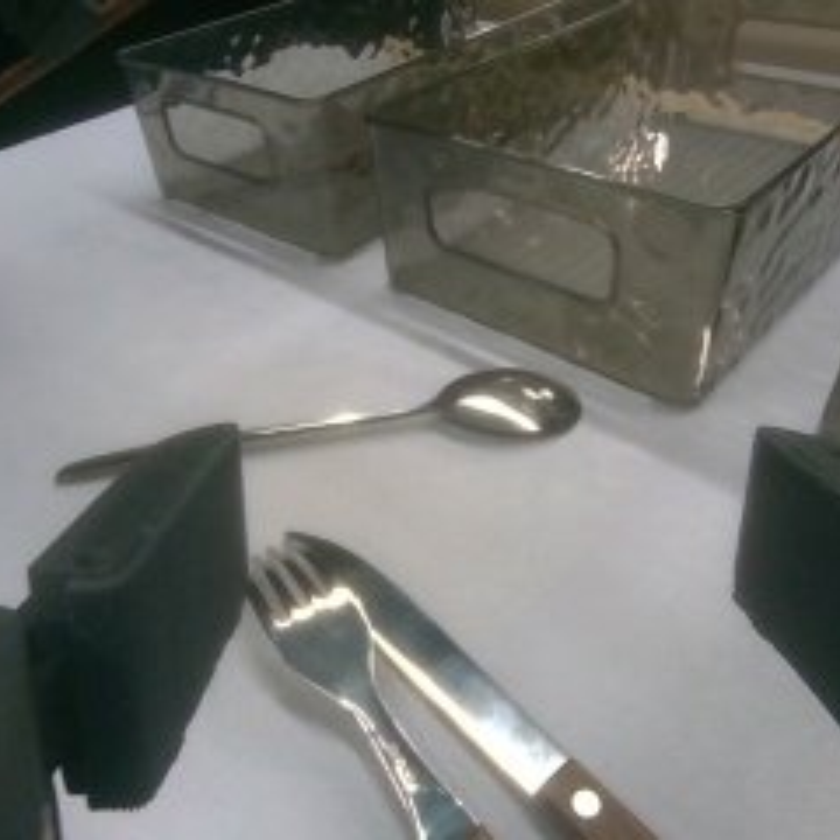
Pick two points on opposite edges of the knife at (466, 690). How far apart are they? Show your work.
True size ~ 1.4 cm
Endpoints: (446, 712), (485, 672)
Size in pixels = sqrt((485 - 446)**2 + (712 - 672)**2) = 56 px
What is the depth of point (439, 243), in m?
0.302
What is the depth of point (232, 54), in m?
0.444
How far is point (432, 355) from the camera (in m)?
0.306
